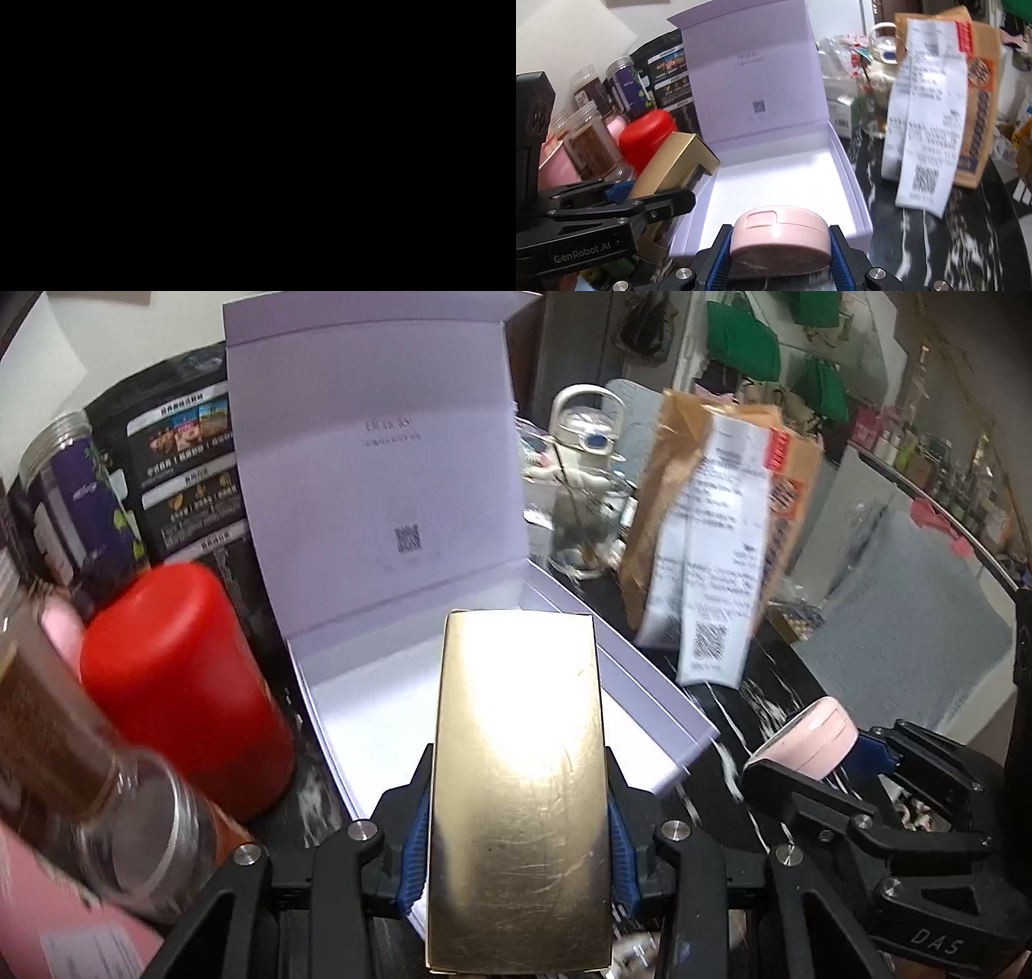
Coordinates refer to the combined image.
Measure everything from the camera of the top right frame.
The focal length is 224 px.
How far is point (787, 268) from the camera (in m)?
0.110
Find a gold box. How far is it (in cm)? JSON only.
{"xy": [673, 162], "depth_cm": 14.7}
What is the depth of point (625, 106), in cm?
30.3
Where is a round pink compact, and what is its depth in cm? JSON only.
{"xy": [778, 234], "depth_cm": 8.9}
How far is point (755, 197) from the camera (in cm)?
33.6
